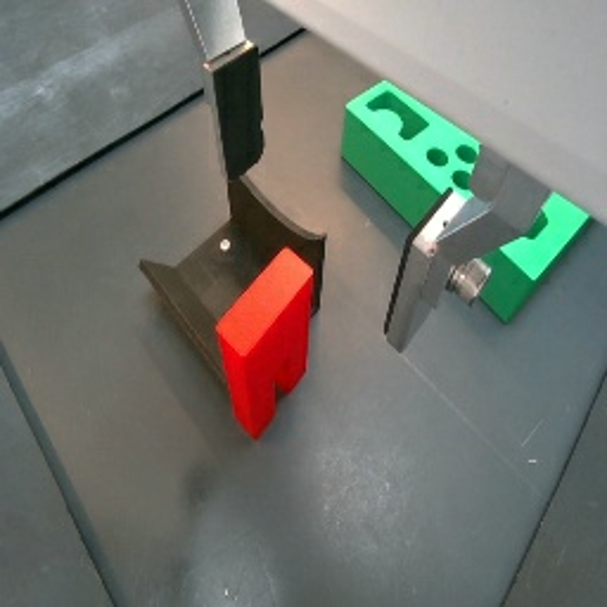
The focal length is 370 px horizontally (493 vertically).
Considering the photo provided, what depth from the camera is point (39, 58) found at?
15.69 inches

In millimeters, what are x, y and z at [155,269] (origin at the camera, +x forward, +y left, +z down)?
(321, 123, -22)

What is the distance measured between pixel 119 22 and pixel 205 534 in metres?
0.439

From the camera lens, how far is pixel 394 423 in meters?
0.297

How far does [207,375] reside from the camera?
1.025ft

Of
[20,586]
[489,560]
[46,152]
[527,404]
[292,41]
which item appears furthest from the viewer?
[292,41]

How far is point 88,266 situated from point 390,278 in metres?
0.295

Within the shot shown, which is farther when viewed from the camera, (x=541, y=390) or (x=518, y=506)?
(x=541, y=390)

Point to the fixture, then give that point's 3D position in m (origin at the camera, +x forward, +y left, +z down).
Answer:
(240, 273), at (0.351, 0.053, -0.021)

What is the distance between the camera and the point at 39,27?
0.400 metres

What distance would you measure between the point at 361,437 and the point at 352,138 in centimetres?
24.9

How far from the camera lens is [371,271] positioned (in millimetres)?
364

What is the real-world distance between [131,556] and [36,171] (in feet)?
1.062

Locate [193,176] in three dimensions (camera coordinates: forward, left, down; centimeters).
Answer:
(41.9, 11.7, -10.8)

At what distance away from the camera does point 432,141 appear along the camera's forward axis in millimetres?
375

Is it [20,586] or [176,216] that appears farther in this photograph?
[176,216]

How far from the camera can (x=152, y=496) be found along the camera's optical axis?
269mm

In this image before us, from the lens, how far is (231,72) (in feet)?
0.474

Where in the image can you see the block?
(451, 179)
